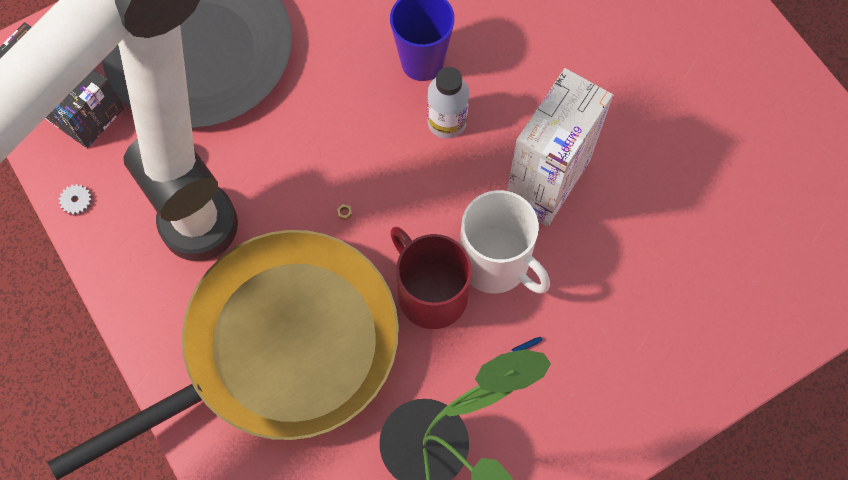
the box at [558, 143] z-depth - 1.13 metres
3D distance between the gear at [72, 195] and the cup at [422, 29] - 0.47 metres
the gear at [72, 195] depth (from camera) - 1.29 metres
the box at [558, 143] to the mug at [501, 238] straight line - 0.18 metres
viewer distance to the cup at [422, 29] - 1.33 metres
